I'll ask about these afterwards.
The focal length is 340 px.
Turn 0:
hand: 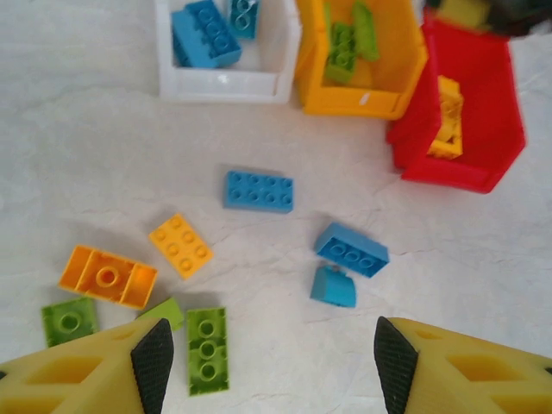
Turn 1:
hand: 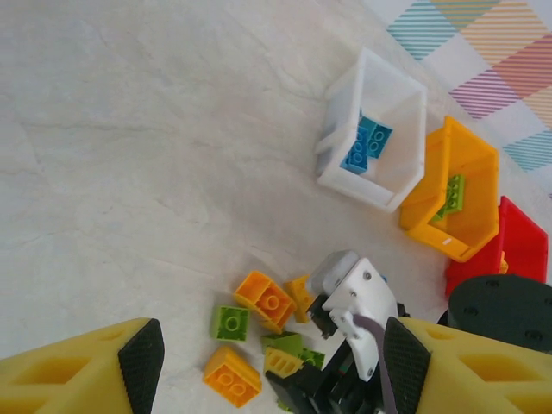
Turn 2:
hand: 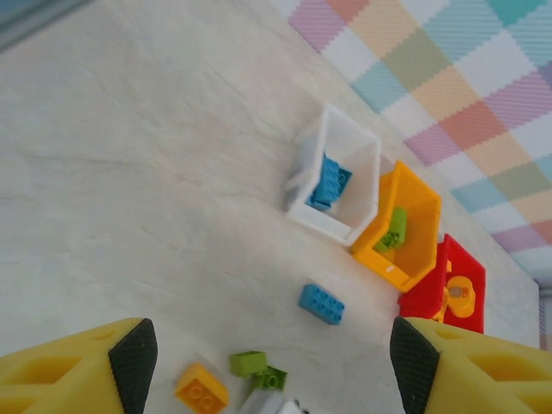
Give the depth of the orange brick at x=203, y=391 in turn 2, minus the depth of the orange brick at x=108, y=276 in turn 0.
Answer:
10.2 centimetres.
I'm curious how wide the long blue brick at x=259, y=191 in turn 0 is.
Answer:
Around 3.5 centimetres.
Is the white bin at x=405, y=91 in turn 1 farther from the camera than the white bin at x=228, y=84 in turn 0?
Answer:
Yes.
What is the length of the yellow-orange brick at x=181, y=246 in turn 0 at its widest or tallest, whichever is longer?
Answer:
Around 4.8 centimetres.
